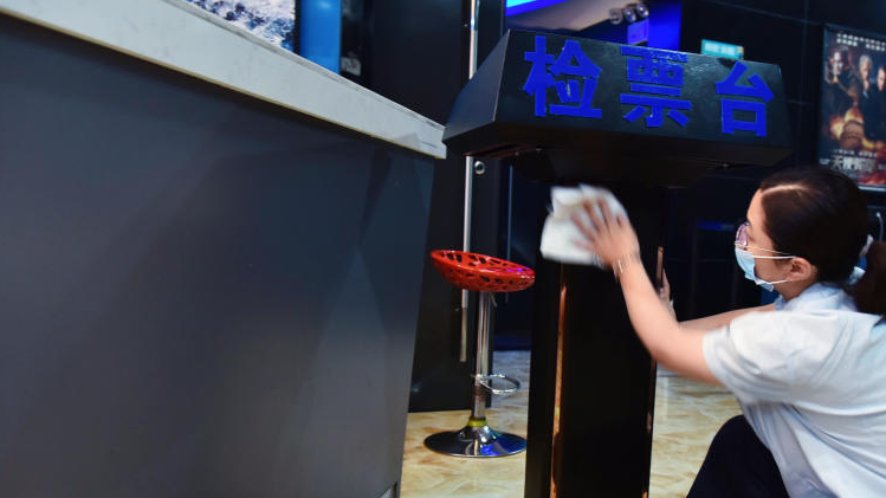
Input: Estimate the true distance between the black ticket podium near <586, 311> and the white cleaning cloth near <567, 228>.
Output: 19cm
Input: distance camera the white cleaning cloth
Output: 202cm
